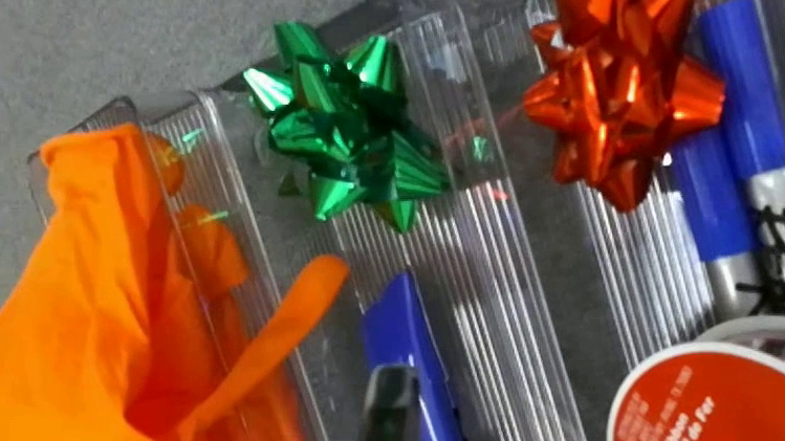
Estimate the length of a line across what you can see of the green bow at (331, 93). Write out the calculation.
Actual size ≈ 6.0 cm
Edge pixels: (302, 23), (383, 219)
Size in pixels = √((383 − 302)² + (219 − 23)²) = 212 px
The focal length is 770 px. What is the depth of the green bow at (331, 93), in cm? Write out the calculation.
Distance from the camera = focal length × actual size ÷ size in pixels = 770 × 6.0 ÷ 212 = 21.8 cm
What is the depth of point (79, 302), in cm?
21.7
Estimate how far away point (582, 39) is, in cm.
21.1
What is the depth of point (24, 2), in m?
0.421
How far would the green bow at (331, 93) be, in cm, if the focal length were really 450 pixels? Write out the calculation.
Distance from the camera = focal length × actual size ÷ size in pixels = 450 × 6.0 ÷ 212 = 12.7 cm
